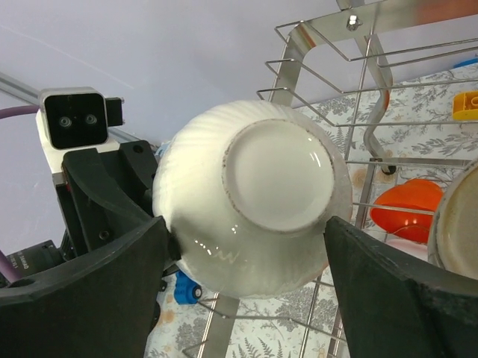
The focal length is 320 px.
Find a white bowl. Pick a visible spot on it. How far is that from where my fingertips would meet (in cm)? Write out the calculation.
Where the fingertips would meet: pixel (245, 222), depth ≈ 14.9 cm
White bowl: pixel (254, 186), depth ≈ 14.7 cm
Ahead = object depth − fingertip depth = 14.7 − 14.9 = -0.2 cm
Right of the fingertips ≈ 0.4 cm
Down from the fingertips ≈ -1.6 cm
Total distance = √(ahead² + right² + down²) = √((-0.2)² + 0.4² + (-1.6)²) = 1.7 cm
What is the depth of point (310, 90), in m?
0.650
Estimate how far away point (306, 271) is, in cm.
16.0
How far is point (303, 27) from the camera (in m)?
0.253
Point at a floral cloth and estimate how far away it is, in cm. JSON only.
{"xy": [263, 338], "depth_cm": 58.9}
